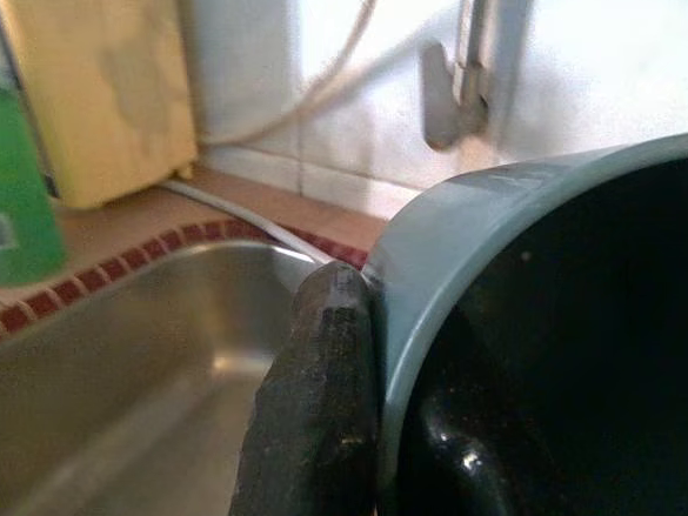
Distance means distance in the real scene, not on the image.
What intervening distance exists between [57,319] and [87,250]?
0.07 metres

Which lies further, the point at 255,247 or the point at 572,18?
the point at 255,247

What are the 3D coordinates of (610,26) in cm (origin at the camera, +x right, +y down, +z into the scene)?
(17.0, -14.7, 30.1)

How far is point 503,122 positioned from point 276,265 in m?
0.22

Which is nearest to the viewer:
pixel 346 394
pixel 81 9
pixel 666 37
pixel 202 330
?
pixel 346 394

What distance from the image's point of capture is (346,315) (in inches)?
2.68

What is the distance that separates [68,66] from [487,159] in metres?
0.33

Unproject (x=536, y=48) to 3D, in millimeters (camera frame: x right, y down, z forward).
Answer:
(133, -145, 326)

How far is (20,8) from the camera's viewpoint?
32.0 centimetres

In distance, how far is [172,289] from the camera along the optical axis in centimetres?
40.9

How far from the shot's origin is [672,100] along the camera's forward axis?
0.30 metres

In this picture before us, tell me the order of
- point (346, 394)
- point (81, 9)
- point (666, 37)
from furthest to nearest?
point (81, 9) > point (666, 37) > point (346, 394)

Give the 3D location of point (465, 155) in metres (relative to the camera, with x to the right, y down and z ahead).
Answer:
(0.098, -0.083, 0.384)

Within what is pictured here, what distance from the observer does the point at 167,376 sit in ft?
1.41

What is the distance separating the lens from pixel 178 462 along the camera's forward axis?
0.40 meters

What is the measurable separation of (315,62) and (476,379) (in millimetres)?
408

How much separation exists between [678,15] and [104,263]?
42.4 cm

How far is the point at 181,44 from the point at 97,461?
0.38 m

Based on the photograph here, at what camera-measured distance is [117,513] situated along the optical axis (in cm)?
36.0

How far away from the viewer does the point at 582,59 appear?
31.6 cm

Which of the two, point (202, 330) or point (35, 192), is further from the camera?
point (202, 330)

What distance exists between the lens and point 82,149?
38.2cm

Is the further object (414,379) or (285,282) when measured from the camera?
(285,282)
